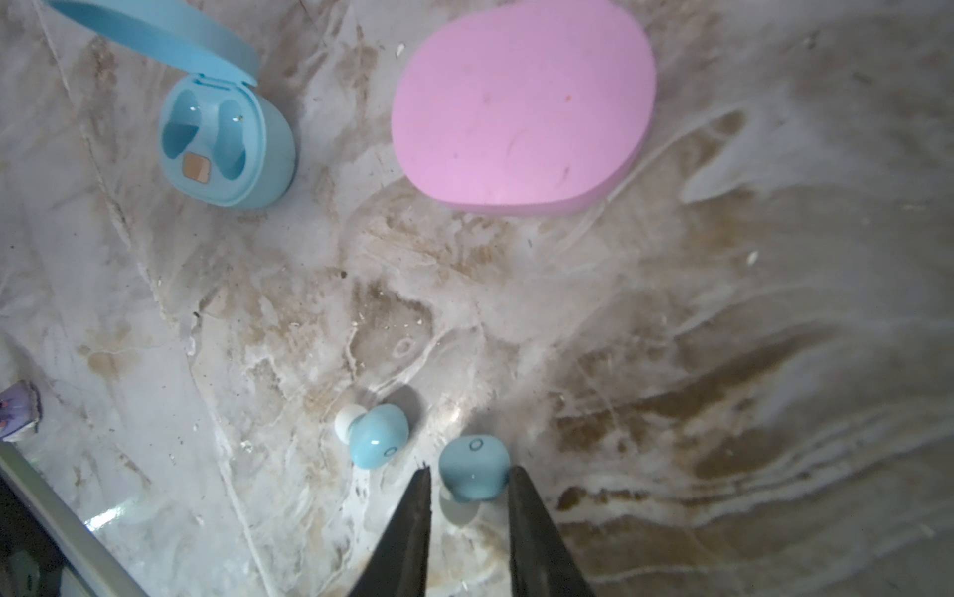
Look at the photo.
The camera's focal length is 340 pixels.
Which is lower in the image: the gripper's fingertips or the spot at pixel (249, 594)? The spot at pixel (249, 594).
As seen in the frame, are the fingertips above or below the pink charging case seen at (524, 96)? Below.
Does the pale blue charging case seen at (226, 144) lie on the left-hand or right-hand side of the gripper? left
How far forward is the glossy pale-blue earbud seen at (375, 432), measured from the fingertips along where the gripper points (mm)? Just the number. 13
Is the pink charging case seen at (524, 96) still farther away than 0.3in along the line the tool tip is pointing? Yes.
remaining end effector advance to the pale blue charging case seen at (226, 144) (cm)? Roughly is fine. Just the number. 7
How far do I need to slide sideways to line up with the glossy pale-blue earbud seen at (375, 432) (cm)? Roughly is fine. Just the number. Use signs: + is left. 3
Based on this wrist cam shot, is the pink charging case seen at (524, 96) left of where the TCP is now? No.
